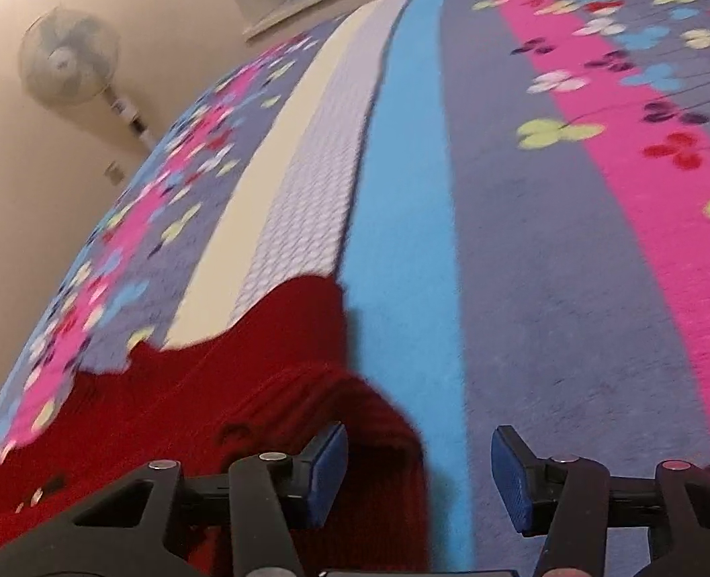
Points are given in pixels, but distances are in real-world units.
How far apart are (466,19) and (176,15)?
5.061ft

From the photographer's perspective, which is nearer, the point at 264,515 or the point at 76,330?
the point at 264,515

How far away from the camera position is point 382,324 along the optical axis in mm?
331

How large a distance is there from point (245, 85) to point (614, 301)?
1138 millimetres

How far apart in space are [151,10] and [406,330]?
2110 mm

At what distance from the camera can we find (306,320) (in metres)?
0.290

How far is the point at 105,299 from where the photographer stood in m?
0.648

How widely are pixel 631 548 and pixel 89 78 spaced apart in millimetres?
2169

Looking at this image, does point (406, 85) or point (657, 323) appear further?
point (406, 85)

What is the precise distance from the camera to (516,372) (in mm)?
254

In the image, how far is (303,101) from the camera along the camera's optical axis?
32.49 inches

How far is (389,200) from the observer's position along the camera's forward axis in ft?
1.465

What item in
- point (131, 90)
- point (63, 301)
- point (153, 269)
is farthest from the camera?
point (131, 90)

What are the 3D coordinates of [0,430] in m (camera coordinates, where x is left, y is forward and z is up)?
(0.508, 0.559, -0.186)

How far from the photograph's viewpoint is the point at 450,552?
0.662 ft

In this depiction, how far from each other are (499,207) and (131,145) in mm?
2180

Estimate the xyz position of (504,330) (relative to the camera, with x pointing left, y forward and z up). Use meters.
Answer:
(-0.085, 0.279, -0.024)

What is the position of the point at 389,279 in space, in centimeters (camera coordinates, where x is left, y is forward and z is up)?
(-2.5, 36.3, 0.6)

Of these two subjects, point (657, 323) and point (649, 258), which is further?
point (649, 258)

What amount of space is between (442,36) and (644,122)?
50.1 cm

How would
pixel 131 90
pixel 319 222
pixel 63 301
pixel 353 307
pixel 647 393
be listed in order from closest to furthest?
pixel 647 393, pixel 353 307, pixel 319 222, pixel 63 301, pixel 131 90

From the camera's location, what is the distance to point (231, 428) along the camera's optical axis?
159 millimetres

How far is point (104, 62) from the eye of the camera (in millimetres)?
1679
